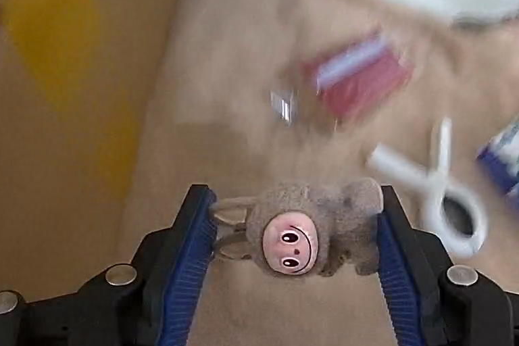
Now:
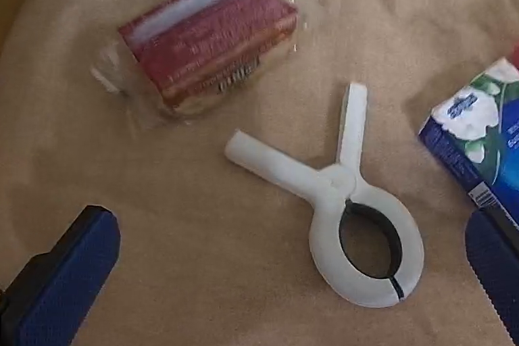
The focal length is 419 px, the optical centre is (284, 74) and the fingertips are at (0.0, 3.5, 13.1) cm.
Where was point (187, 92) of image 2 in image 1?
[349, 119]
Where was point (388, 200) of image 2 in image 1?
[466, 193]
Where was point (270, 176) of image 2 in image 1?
[398, 175]
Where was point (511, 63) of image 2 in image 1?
out of view
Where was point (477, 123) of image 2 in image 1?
[516, 149]
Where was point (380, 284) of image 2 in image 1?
[463, 244]
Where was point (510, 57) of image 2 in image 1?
out of view
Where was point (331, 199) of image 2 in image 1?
[436, 191]
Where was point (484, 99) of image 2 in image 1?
out of view
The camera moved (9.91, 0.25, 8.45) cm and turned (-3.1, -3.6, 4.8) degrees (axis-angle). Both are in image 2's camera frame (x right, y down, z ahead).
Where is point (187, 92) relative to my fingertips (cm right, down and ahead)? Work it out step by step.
Same point in image 1: (349, 119)
Lens distortion: small
Without the rotation = (349, 119) rotated by (3.1, 3.6, -4.8) degrees = (379, 90)
Shift in x = 379 − 187 = 192 px
Pixels from centre = 379 − 284 = 95 px
Depth = (focal length × move right − pixels from centre × move ahead) ÷ shift = (419 × 9.91 − 95 × 8.45) ÷ 192 = (4152.29 − 802.75) ÷ 192 = 3349.54 ÷ 192 = 17.4 cm
Right of the camera = (x − centre x) × depth ÷ focal length = (187 − 284) × 17.4 ÷ 419 = -4.0 cm
Down from the camera = (y − centre y) × depth ÷ focal length = (92 − 74) × 17.4 ÷ 419 = 0.7 cm
Offset = (right, down, depth) − fingertips = (-4.0, 0.7, 17.4) − (0.0, 3.5, 13.1) = (-4.0, -2.8, 4.3) cm
Would the fingertips close on that exact spot? no
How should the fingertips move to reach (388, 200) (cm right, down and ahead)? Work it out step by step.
Same point in image 1: (466, 193)
Lens distortion: too large to triangulate
Depth by eye ≈ 16.2 cm
Right of the camera ≈ 4.3 cm
Down from the camera ≈ 5.1 cm
Offset = (right, down, depth) − fingertips = (4.3, 5.1, 16.2) − (0.0, 3.5, 13.1) = (4.3, 1.6, 3.1) cm
Would the fingertips close on that exact spot? no
